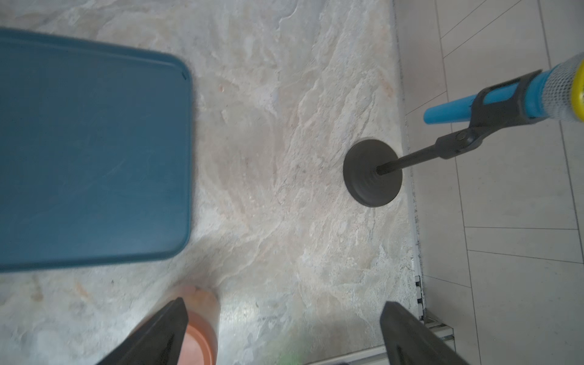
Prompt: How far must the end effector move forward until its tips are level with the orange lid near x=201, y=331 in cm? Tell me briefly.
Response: Looks like 5.9 centimeters.

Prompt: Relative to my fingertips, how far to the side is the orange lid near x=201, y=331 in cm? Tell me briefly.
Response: Just about 8.0 centimeters left.

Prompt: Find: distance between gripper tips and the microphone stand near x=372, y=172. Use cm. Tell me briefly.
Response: My estimate: 31.9 centimeters.

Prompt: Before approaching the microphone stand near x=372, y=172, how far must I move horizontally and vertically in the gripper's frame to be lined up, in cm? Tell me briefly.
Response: Move the gripper 15.5 centimeters right and 4.2 centimeters down.

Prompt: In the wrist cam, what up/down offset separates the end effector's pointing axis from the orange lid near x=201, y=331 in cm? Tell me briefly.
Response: Go 11.3 centimeters down.

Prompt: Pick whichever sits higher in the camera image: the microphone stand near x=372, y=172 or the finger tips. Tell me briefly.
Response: The microphone stand near x=372, y=172 is higher in the camera image.

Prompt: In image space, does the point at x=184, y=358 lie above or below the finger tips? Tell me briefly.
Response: The point at x=184, y=358 appears below the finger tips in the camera image.

